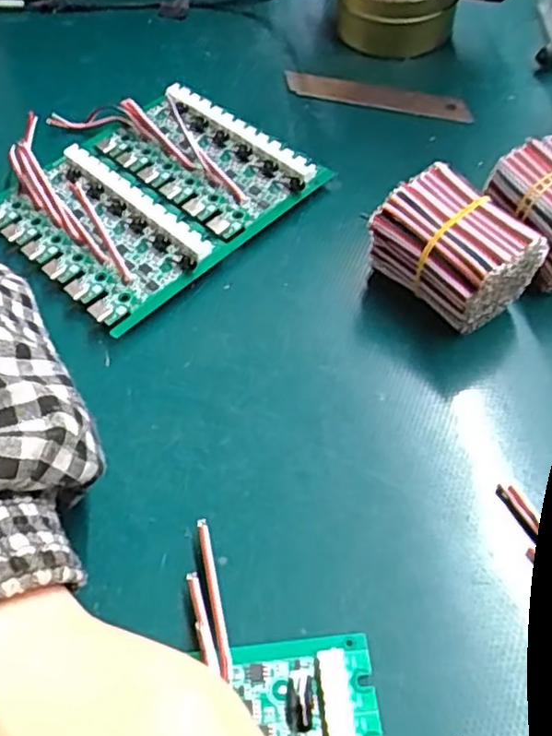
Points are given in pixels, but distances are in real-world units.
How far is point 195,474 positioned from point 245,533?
0.092 feet

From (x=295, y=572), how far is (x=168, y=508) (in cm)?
4.8

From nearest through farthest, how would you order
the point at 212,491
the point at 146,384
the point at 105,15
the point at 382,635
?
1. the point at 382,635
2. the point at 212,491
3. the point at 146,384
4. the point at 105,15

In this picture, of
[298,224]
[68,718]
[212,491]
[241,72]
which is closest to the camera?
[68,718]

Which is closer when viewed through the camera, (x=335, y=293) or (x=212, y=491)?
(x=212, y=491)

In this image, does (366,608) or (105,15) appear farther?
(105,15)

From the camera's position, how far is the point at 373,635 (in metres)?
0.20

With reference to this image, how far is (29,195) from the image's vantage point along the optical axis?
11.84 inches

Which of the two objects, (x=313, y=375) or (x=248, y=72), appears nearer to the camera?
(x=313, y=375)

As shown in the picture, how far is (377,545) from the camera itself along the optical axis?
0.22 m

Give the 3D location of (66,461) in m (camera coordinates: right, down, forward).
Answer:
(-0.057, 0.026, 0.183)

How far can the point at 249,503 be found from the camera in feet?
0.75

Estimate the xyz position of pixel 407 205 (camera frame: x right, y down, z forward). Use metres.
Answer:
(0.047, -0.057, 0.239)

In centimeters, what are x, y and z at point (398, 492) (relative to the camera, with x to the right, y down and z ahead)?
(4.1, 4.2, 22.5)

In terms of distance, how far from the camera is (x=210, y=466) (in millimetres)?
236

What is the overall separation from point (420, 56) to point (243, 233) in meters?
0.16

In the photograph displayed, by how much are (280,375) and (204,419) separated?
0.03m

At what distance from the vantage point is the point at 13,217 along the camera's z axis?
0.979 ft

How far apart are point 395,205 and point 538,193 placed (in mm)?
56

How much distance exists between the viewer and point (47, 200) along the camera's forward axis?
0.29 metres

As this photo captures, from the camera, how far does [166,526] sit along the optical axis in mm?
224

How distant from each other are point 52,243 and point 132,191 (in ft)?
0.14

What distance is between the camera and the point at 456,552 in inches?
8.40
